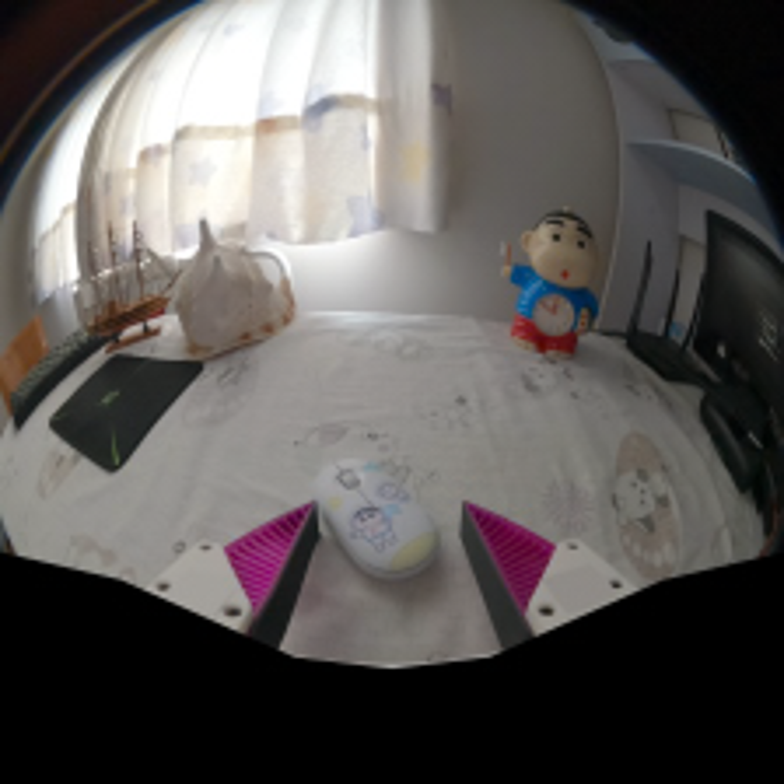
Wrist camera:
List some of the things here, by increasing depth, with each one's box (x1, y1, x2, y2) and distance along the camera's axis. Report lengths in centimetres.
- white computer mouse: [315, 458, 438, 581], 19.3 cm
- white conch shell: [175, 220, 294, 357], 34.9 cm
- cartoon boy figurine clock: [500, 206, 598, 357], 38.0 cm

